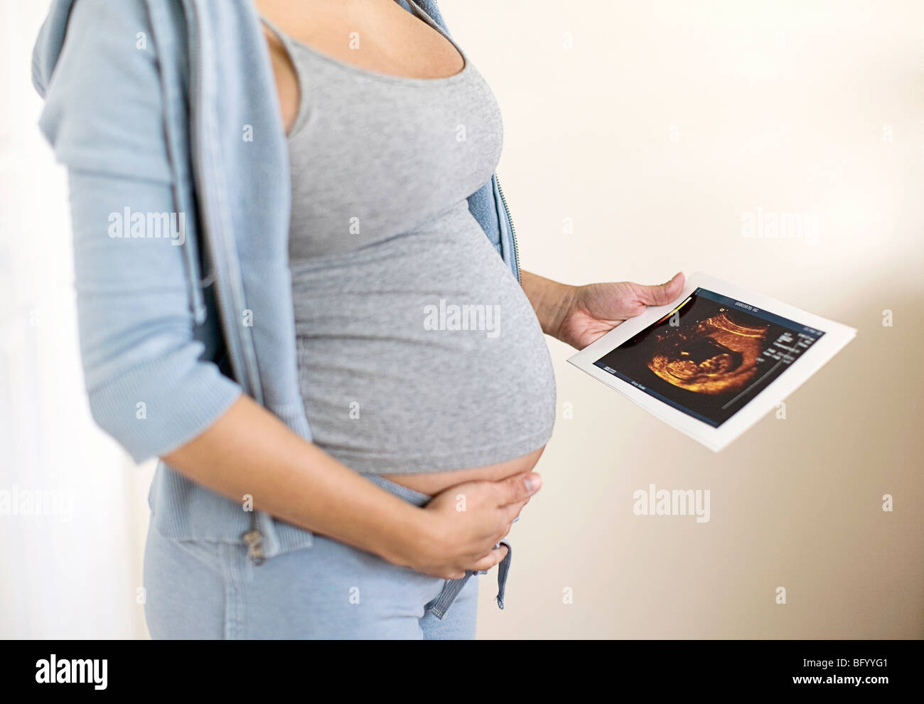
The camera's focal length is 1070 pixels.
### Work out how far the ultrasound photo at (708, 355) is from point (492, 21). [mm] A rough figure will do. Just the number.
576

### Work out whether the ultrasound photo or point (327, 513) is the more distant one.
ultrasound photo

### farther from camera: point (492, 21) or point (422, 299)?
point (492, 21)

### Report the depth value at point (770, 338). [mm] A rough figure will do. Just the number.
803

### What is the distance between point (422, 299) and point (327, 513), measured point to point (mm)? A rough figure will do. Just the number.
151

